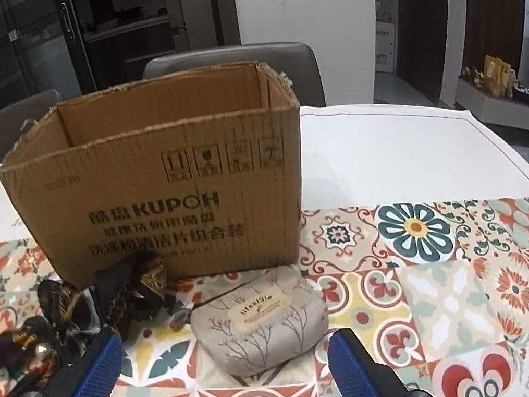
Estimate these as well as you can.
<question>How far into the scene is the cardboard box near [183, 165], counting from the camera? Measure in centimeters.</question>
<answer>roughly 21.0 cm</answer>
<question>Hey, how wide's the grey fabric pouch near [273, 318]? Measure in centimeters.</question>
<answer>roughly 9.7 cm</answer>
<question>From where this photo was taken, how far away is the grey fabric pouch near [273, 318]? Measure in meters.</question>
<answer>roughly 0.233 m</answer>
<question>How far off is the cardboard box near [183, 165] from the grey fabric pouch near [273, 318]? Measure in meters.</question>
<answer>roughly 0.127 m</answer>
